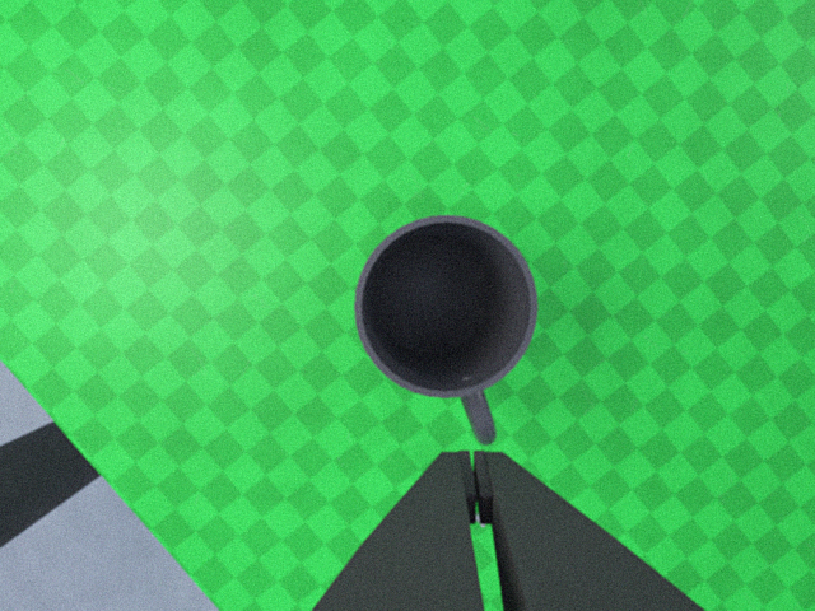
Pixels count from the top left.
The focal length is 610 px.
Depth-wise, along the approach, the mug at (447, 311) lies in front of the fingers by 23.3 cm.
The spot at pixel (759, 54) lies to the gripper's right.
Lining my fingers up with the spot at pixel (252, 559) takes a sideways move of 10.8 cm left.
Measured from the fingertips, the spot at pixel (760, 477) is 33.0 cm away.
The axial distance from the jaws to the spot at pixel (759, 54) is 28.1 cm.
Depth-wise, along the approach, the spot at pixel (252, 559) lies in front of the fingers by 19.4 cm.
